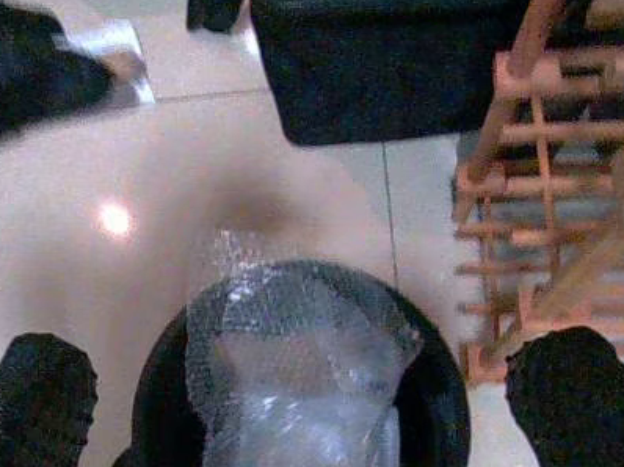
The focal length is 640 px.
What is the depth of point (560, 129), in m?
0.469
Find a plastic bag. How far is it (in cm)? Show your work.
Location: (301, 348)
Edge pixels: (187, 372), (394, 394)
Span in pixels = sqrt((394 - 187)^2 + (394 - 372)^2) = 208 px
Actual span ≈ 17.1 cm
Depth = focal length * actual span / span in pixels = 640 * 17.1 / 208 = 52.6 cm
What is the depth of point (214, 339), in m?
0.522
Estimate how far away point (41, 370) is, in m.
0.085
